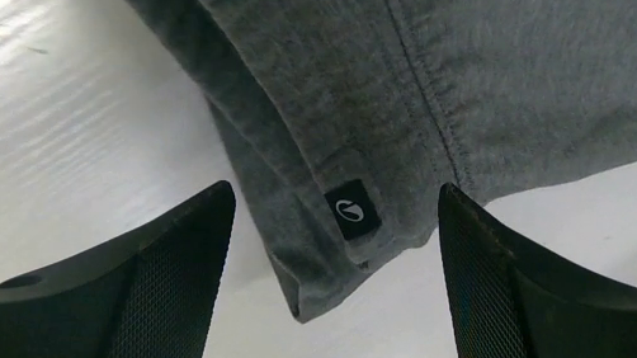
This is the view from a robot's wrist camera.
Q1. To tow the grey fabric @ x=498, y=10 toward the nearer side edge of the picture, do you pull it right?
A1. yes

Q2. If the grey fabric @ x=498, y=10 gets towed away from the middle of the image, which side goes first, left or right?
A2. right

